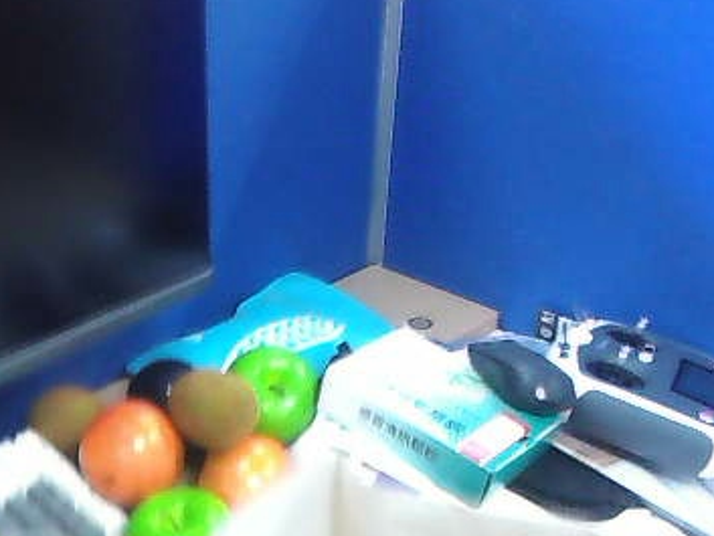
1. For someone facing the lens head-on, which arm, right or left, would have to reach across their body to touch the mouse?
right
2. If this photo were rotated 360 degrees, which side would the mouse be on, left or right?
right
